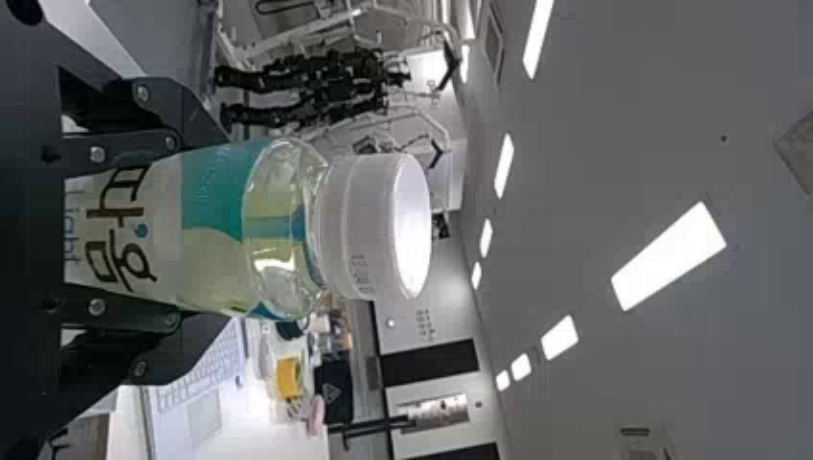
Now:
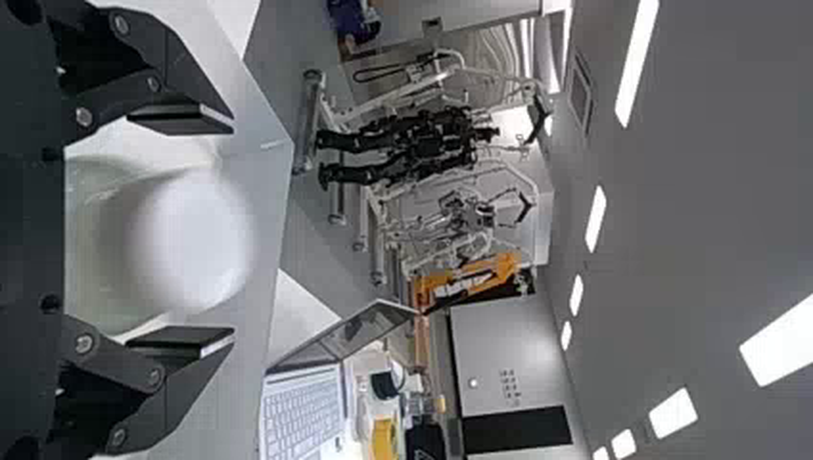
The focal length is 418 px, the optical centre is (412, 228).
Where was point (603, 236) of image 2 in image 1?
[510, 183]
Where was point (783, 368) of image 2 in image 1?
[642, 294]
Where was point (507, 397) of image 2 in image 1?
[422, 334]
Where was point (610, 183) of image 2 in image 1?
[517, 132]
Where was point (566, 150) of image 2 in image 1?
[480, 97]
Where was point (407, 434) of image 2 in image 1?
[316, 370]
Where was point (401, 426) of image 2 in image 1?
[309, 364]
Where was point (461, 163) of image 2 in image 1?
[372, 108]
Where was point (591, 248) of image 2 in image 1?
[499, 194]
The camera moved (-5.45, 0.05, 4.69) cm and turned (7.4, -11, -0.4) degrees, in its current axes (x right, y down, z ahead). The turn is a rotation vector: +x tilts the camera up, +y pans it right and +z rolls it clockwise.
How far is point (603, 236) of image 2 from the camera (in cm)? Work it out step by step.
Same point in image 1: (510, 183)
Lens distortion: small
Without the rotation = (510, 183) rotated by (-7.4, 11, 0.4) degrees = (599, 237)
Disparity in x = 599 - 603 = -4 px, too small to triangulate
Depth ~ 535.1 cm
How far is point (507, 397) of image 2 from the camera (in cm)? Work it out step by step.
Same point in image 1: (422, 334)
Lens distortion: small
Without the rotation = (422, 334) rotated by (-7.4, 11, 0.4) degrees = (505, 398)
Disparity in x = 505 - 507 = -2 px, too small to triangulate
Depth ~ 835.1 cm
